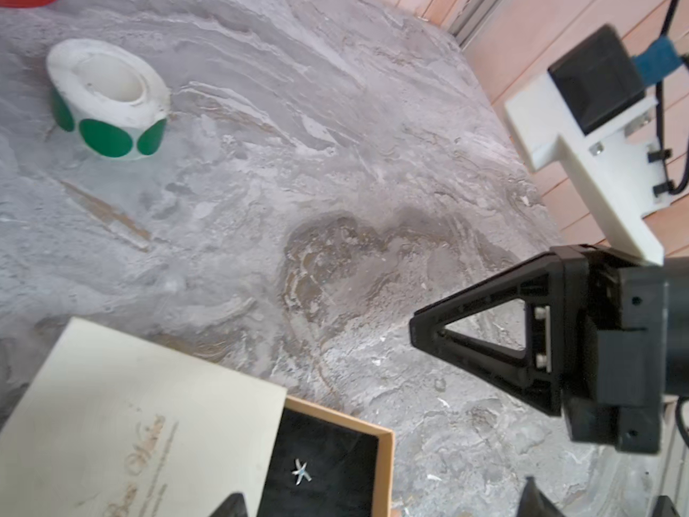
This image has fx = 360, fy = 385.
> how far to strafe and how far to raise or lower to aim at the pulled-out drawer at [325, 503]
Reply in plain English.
To point right at the pulled-out drawer at [325, 503], I need to shift 3.1 cm left and 9.2 cm down.
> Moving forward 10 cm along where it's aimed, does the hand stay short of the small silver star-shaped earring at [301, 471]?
No
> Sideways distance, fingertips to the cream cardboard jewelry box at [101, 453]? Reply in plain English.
Taken left-right from the claw, the cream cardboard jewelry box at [101, 453] is located 10.1 cm left.
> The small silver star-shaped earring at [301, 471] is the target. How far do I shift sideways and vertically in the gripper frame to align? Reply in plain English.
In the gripper frame, pointing the fingers straight at the small silver star-shaped earring at [301, 471] calls for a shift of 4.4 cm left and 7.7 cm down.
